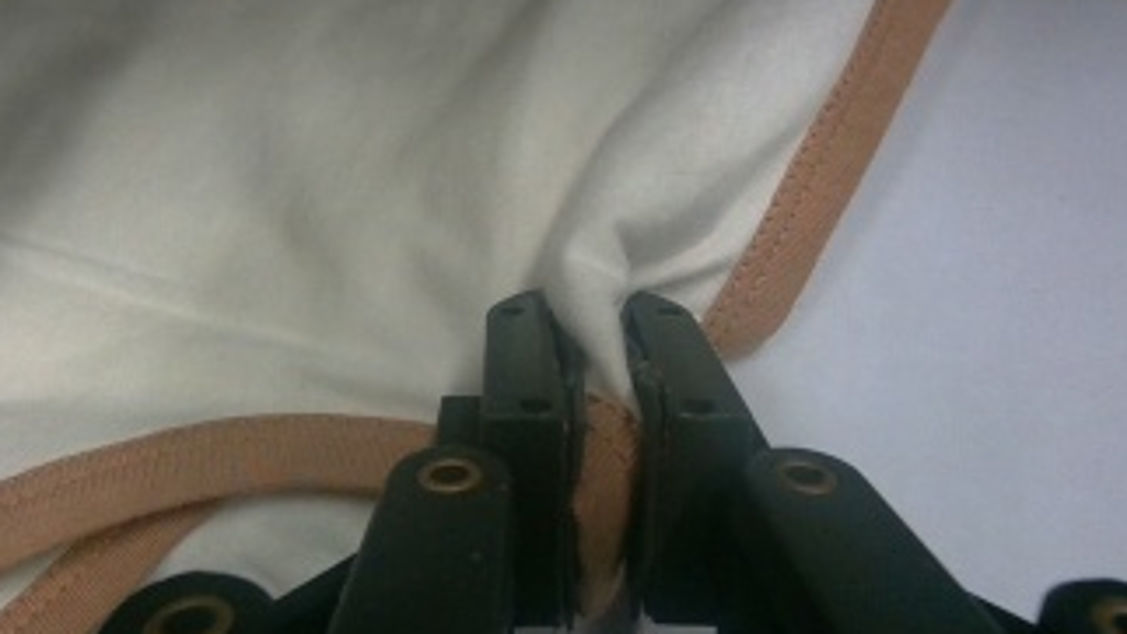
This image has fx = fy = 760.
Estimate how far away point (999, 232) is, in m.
0.116
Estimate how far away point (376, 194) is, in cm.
11.9
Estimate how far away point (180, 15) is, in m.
0.151
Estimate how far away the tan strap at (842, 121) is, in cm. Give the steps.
Real size ≈ 1.1 cm
Endpoints: (819, 109), (881, 143)
Size in the image = √((881 − 819)² + (143 − 109)²) = 71 px
Distance = focal length × real size ÷ size in the image = 760 × 1.1 ÷ 71 = 11.8 cm
